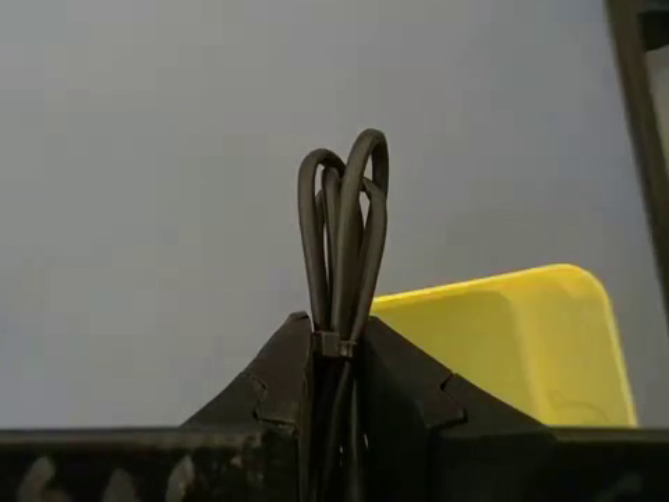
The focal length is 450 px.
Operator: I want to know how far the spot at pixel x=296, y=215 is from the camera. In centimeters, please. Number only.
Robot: 25.1
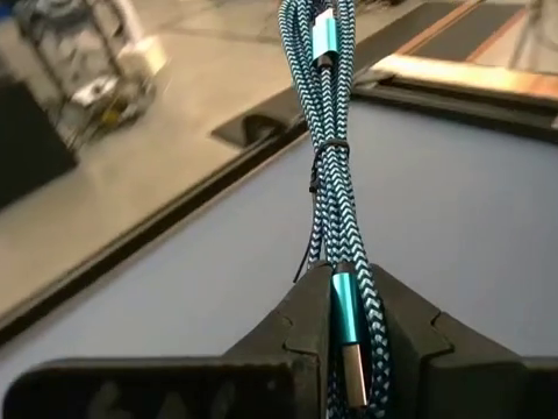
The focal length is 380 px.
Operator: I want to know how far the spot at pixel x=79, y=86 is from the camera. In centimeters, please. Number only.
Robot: 293.4
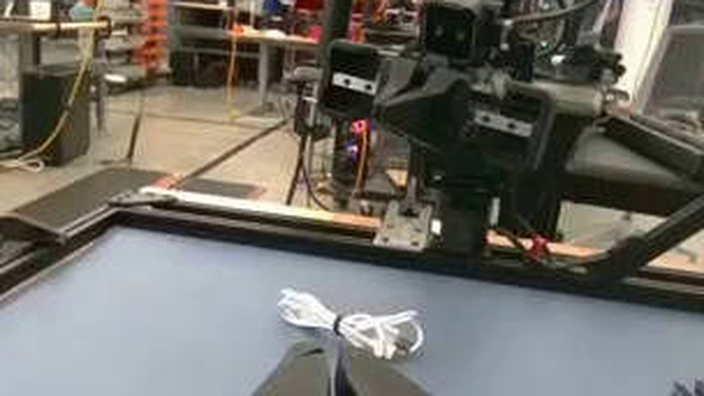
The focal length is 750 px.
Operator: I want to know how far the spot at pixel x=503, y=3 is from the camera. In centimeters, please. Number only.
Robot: 57.2
